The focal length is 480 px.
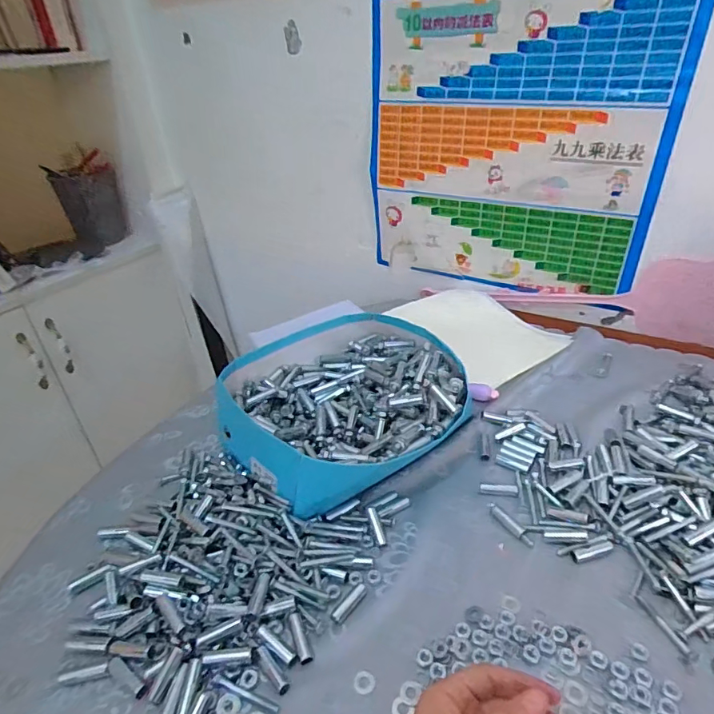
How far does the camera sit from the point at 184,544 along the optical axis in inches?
18.54

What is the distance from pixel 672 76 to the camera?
612 mm

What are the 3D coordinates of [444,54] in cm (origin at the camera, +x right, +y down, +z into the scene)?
(13.5, -46.9, 74.3)

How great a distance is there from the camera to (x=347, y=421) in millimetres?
601

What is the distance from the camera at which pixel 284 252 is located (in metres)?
1.339

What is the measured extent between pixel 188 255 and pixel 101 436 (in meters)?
0.557

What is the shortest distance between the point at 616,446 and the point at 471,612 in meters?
0.264

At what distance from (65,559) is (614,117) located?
2.836 ft

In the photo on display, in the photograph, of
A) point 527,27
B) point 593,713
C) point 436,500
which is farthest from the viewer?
point 527,27

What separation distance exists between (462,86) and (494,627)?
73.5 centimetres

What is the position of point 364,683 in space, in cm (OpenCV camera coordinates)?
(0.6, 25.7, 38.2)

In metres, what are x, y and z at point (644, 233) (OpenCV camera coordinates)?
(0.430, -0.185, 0.718)

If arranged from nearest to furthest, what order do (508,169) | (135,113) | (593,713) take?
(593,713)
(508,169)
(135,113)

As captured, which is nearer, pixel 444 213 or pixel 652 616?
pixel 652 616

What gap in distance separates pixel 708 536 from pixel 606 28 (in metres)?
0.616

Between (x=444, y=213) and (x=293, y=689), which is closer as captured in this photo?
(x=293, y=689)

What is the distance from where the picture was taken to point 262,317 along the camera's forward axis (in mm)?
1421

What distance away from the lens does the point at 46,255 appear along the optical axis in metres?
1.231

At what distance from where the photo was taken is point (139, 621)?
421mm

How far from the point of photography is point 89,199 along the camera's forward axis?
119.7cm

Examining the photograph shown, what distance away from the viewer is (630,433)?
22.22 inches

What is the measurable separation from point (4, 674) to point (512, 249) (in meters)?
0.844

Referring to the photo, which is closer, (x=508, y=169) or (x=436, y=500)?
(x=436, y=500)
